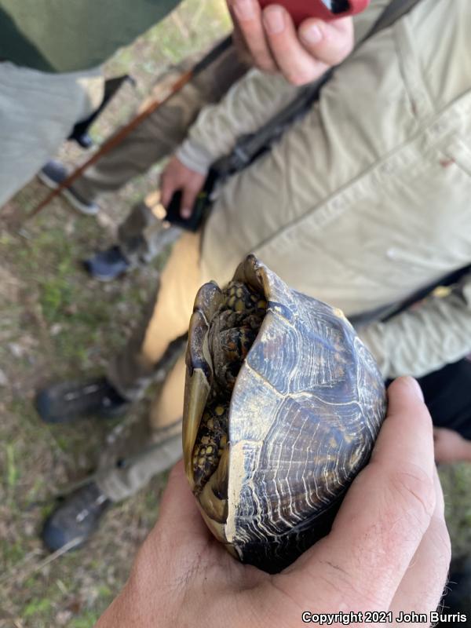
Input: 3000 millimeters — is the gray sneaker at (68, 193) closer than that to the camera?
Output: yes
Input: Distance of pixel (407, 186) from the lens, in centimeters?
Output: 130 centimeters
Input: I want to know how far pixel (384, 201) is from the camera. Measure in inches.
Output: 52 inches
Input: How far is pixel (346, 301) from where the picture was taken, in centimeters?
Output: 149 centimeters
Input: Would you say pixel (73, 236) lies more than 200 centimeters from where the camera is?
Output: yes
